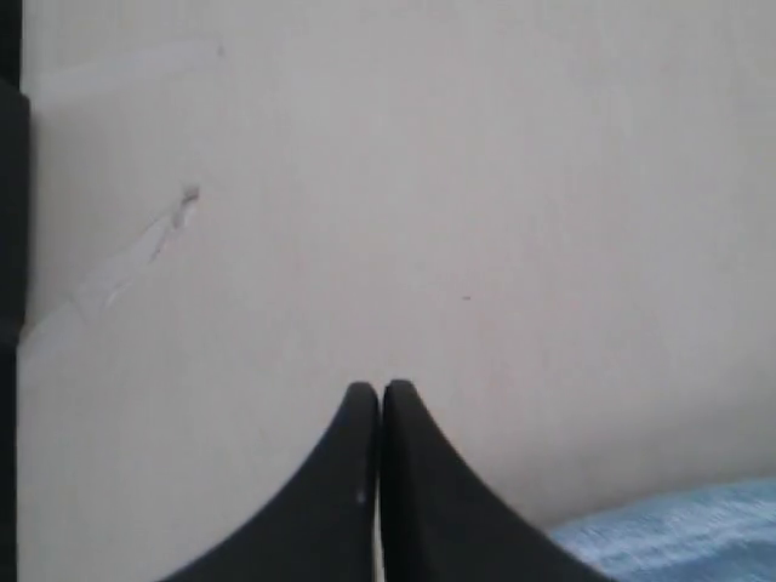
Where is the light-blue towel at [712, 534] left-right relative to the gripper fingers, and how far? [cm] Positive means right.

+11.5

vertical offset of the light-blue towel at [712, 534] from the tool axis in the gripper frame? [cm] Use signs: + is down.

+8.9

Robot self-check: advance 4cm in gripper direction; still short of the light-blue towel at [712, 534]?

yes

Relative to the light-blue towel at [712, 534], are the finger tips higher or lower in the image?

higher

